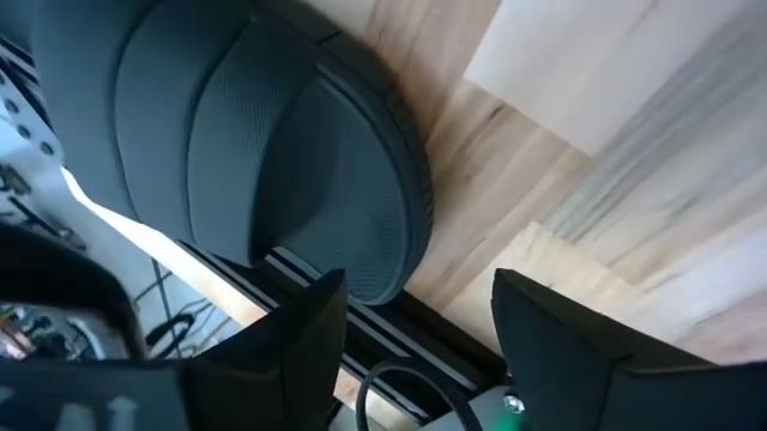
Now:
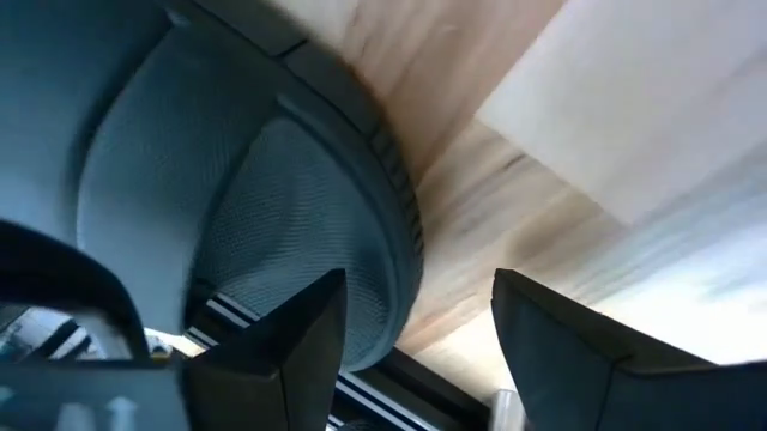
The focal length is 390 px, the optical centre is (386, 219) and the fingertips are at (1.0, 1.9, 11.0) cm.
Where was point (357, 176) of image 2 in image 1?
[375, 126]
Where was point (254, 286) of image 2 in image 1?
[304, 237]
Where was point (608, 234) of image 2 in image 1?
[578, 167]
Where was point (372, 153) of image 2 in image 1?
[386, 109]
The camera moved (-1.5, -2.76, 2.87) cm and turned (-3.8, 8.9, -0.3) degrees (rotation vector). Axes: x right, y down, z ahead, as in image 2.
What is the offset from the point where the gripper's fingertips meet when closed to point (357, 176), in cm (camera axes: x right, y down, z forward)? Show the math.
Same point in image 1: (375, 126)
Lens distortion: small
Corrected for the turn = (375, 126) rotated by (3.8, -8.9, 0.3) degrees = (313, 96)
Parallax in y = 96 - 176 = -80 px
Pixels from centre = 96 - 219 = -123 px
Depth = (focal length · move down - pixels from centre · move ahead) / parallax = (390 · (-2.76) - (-123) · 2.87) / (-80) = (-1076.4 - (-353.01)) / (-80) = -723.39 / (-80) = 9.0 cm
Right of the camera = (x - centre x) · depth / focal length = (357 - 386) · 9.0 / 390 = -0.7 cm
Down from the camera = (y - centre y) · depth / focal length = (176 - 219) · 9.0 / 390 = -1.0 cm
Offset = (right, down, depth) - fingertips = (-0.7, -1.0, 9.0) - (1.0, 1.9, 11.0) = (-1.7, -2.9, -2.0) cm
Would the fingertips close on that exact spot? no
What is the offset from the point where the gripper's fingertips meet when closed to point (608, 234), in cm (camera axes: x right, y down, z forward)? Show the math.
Same point in image 1: (578, 167)
Lens distortion: small
Corrected for the turn = (578, 167) rotated by (3.8, -8.9, 0.3) degrees = (509, 145)
Parallax in x = 509 - 608 = -99 px
Pixels from centre = 509 - 386 = 123 px
Depth = (focal length · move right - pixels from centre · move ahead) / parallax = (390 · (-1.5) - 123 · 2.87) / (-99) = (-585 - 353.01) / (-99) = -938.01 / (-99) = 9.5 cm
Right of the camera = (x - centre x) · depth / focal length = (608 - 386) · 9.5 / 390 = 5.4 cm
Down from the camera = (y - centre y) · depth / focal length = (234 - 219) · 9.5 / 390 = 0.4 cm
Offset = (right, down, depth) - fingertips = (5.4, 0.4, 9.5) - (1.0, 1.9, 11.0) = (4.4, -1.5, -1.5) cm
Would the fingertips close on that exact spot? no
